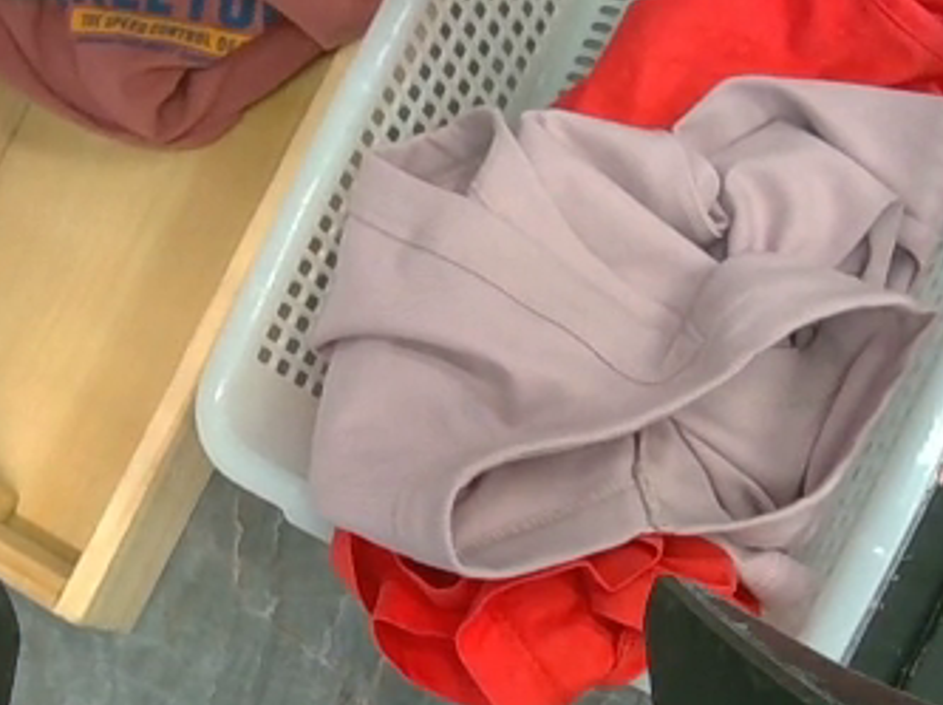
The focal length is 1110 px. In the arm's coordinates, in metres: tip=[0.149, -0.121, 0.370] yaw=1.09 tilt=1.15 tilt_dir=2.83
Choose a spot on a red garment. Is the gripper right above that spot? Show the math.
Red garment: pixel (513, 649)
Spot straight below the gripper: (592, 681)
Gap right in the image ≈ -0.023 m
Gap up in the image ≈ 0.010 m
Image right, in the arm's axes = (cos(yaw), sin(yaw)) = (cos(1.09), sin(1.09)) = (0.462, 0.887)
Image up, in the arm's axes = (-sin(yaw), cos(yaw)) = (-0.887, 0.462)
Move = gap right * image right + gap up * image up = -0.023 * (0.462, 0.887) + 0.010 * (-0.887, 0.462) = (-0.019, -0.016) m
Target = tip + move = (0.149, -0.121) + (-0.019, -0.016) = (0.130, -0.137) m
Length of the move = sqrt((-0.019)^2 + (-0.016)^2) = 0.025 m
Lined up (within 0.02 m)? 0.025 >= 0.02, so no
